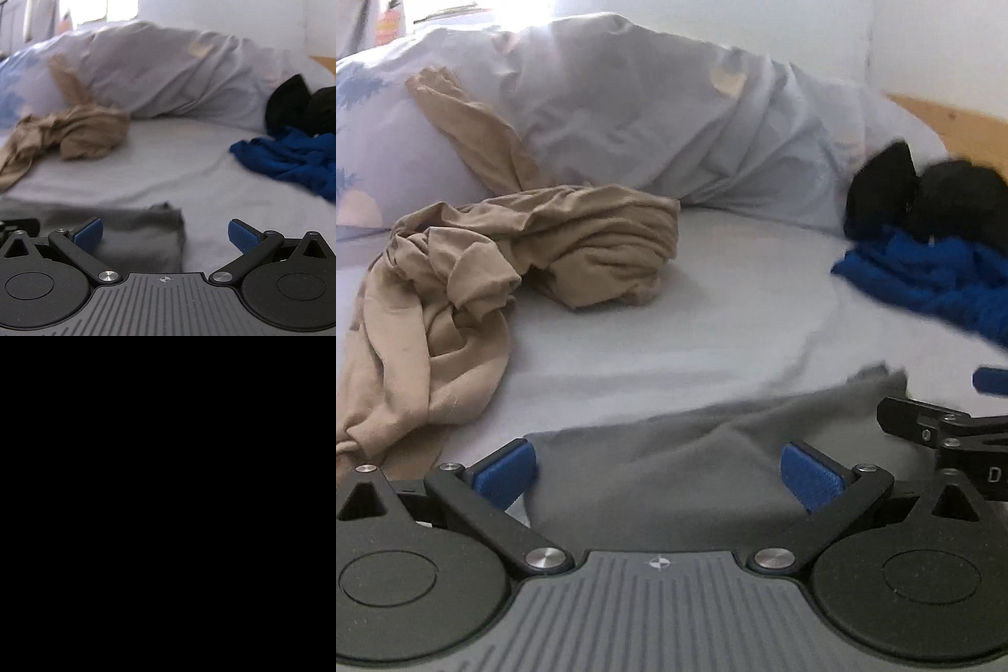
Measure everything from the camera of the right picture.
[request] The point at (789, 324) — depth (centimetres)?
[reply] 30.0 cm
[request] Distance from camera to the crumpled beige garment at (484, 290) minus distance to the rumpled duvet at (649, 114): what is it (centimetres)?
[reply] -26.9 cm
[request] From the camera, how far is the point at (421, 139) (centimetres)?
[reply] 33.8 cm
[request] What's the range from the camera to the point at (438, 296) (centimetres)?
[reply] 21.2 cm
